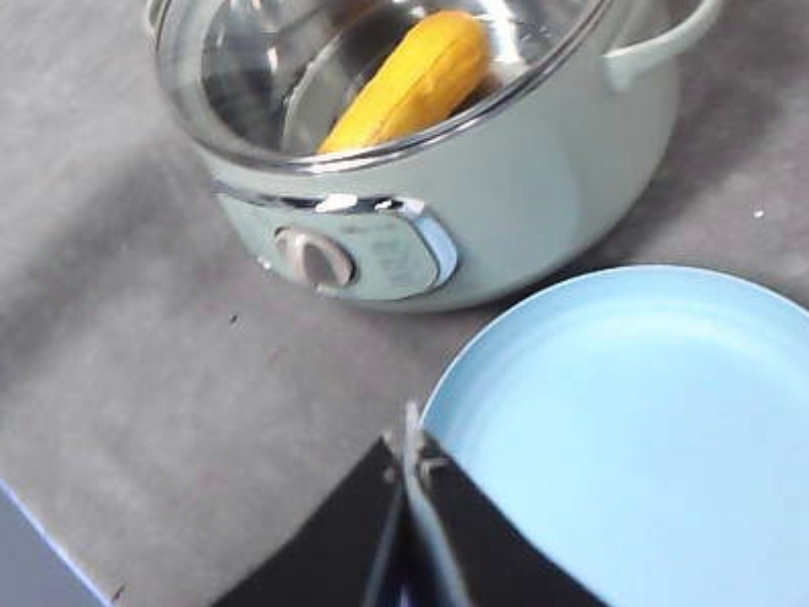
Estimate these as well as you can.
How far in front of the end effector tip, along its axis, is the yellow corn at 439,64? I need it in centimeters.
Looks like 35.8 cm.
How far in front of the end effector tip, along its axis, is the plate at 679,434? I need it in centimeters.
Looks like 22.8 cm.
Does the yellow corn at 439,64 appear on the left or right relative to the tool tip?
Easy: right.
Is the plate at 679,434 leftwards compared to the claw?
No.
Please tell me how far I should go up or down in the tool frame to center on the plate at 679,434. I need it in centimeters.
The gripper should go 13.2 cm down.
